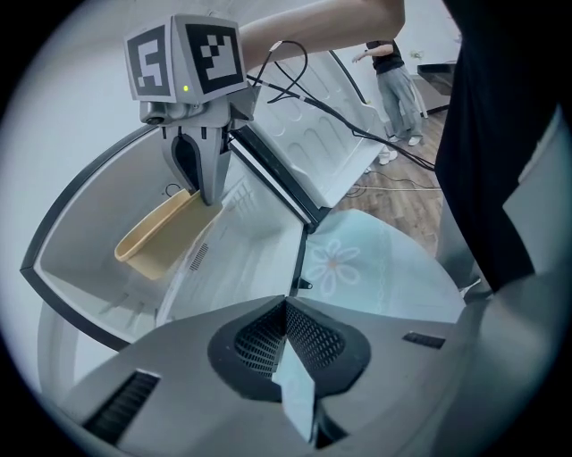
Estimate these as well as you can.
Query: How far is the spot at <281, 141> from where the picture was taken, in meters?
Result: Somewhere near 0.280 m.
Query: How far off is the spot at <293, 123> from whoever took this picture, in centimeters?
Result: Roughly 27.4 cm.
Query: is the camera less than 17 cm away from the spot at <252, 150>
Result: no
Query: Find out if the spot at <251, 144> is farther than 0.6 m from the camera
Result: no
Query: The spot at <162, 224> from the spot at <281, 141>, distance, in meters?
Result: Around 0.285 m.
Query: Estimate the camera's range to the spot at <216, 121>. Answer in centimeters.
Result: About 9.1 cm.
